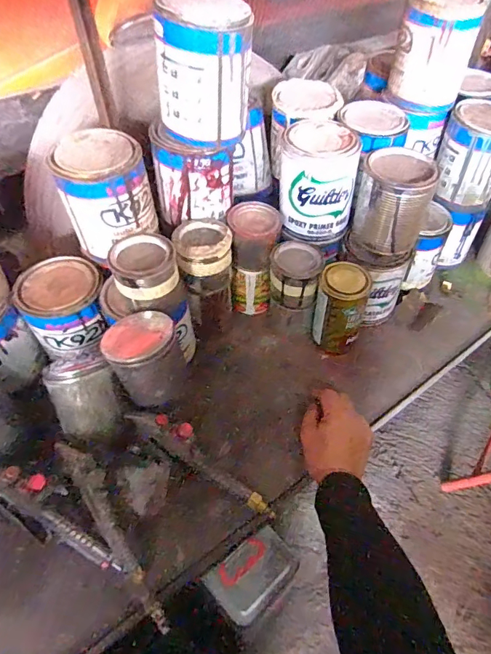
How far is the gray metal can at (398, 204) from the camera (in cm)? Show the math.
Edges: (405, 148), (380, 258)
Physical span ≈ 15.7 cm
Span in the image = √((405 - 380)² + (258 - 148)²) = 113 px
Focal length ≈ 440 px
Depth = focal length × physical span / span in the image = 440 × 15.7 / 113 = 61.1 cm
